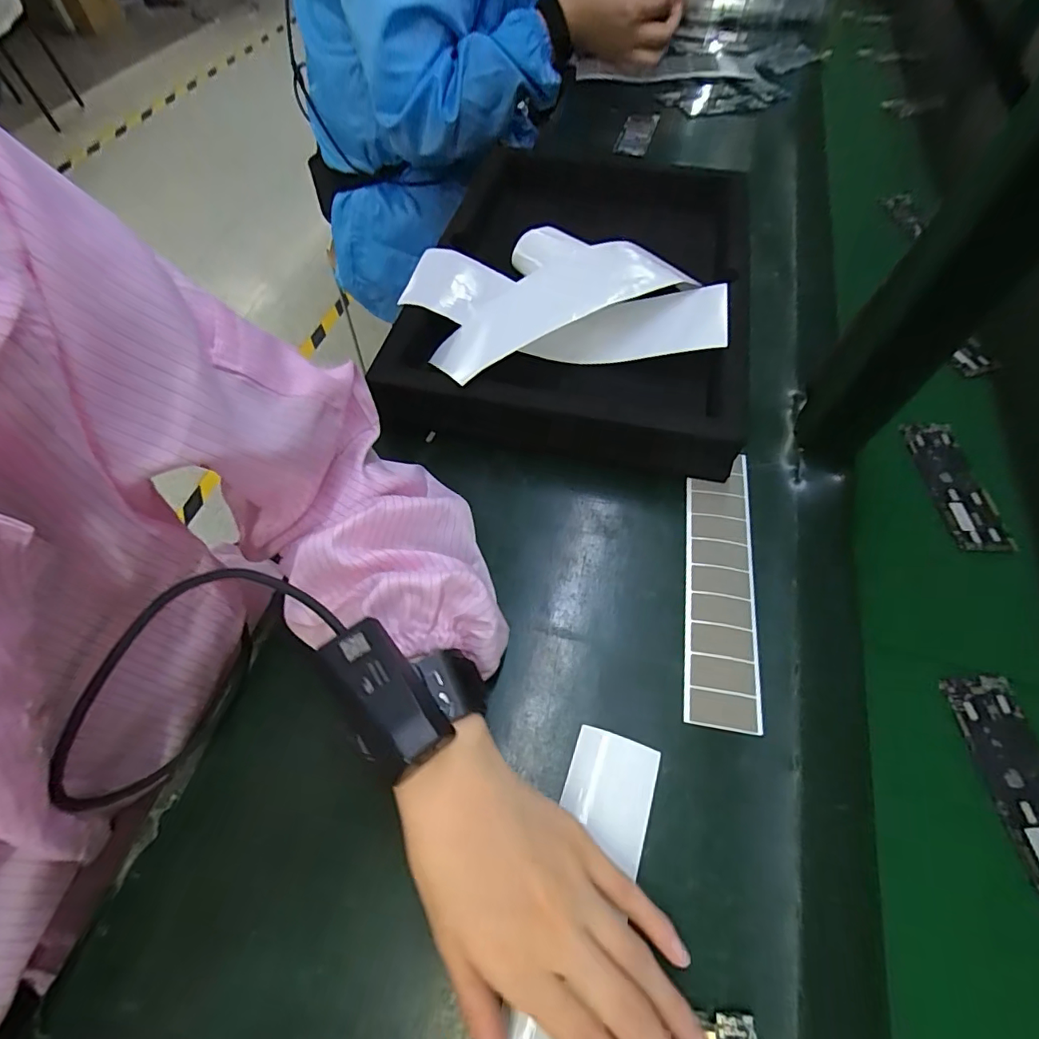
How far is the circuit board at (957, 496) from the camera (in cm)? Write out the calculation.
Endpoints: (917, 424), (991, 552)
True size ≈ 11.8 cm
Apparent size = √((991 - 917)² + (552 - 424)²) = 148 px
Focal length ≈ 510 px
Depth = focal length · true size / apparent size = 510 · 11.8 / 148 = 40.7 cm
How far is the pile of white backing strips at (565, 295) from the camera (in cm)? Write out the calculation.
Endpoints: (432, 355), (728, 314)
True size ≈ 28.3 cm
Apparent size = √((728 - 432)² + (355 - 314)²) = 299 px
Depth = focal length · true size / apparent size = 510 · 28.3 / 299 = 48.3 cm
